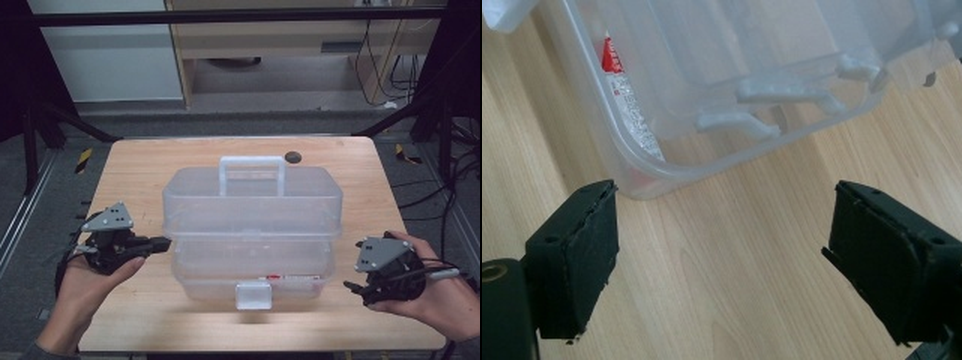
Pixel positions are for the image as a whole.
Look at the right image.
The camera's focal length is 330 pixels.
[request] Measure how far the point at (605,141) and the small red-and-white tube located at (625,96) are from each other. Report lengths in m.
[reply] 0.04 meters
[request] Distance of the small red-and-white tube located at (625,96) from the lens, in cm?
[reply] 23 centimeters
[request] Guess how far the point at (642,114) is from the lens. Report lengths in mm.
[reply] 232 millimeters
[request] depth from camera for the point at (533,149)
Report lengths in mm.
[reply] 215 millimeters
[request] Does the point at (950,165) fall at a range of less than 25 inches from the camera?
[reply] yes
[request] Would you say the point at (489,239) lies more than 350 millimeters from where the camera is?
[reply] no
